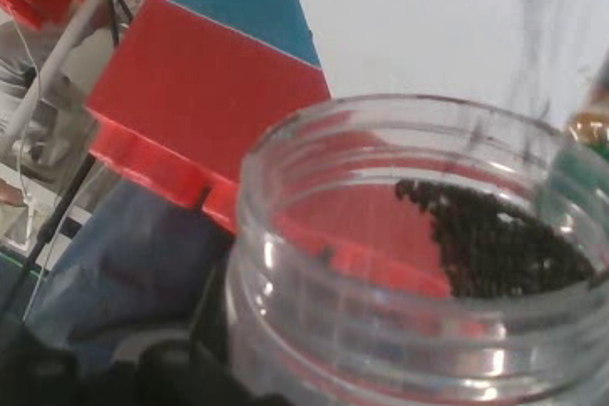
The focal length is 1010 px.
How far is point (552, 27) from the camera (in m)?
0.408
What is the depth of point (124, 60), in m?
1.076
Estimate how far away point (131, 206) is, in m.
1.221
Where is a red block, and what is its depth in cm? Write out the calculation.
Location: (189, 94)
Edges: (157, 193), (244, 35)
Size in the image = sqrt((244 - 157)^2 + (193 - 35)^2) = 180 px
Physical size: about 18.9 cm
Depth = focal length * physical size / size in the image = 1010 * 18.9 / 180 = 106.0 cm
